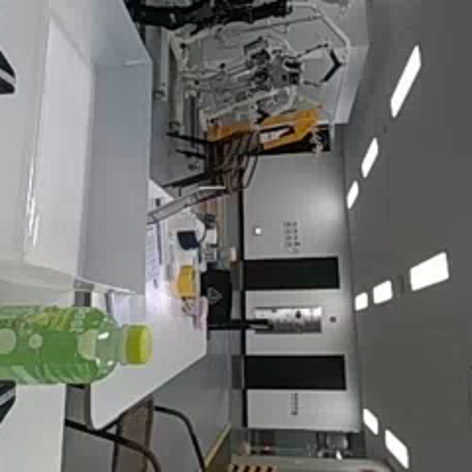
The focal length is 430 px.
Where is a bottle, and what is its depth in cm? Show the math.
Location: (26, 345)
Endpoints: (49, 307), (49, 382)
Apparent size = 382 - 307 = 75 px
True size ≈ 5.6 cm
Distance = focal length × true size / apparent size = 430 × 5.6 / 75 = 32.1 cm
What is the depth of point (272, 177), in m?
8.415
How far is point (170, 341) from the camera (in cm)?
134.7
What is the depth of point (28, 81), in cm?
30.3
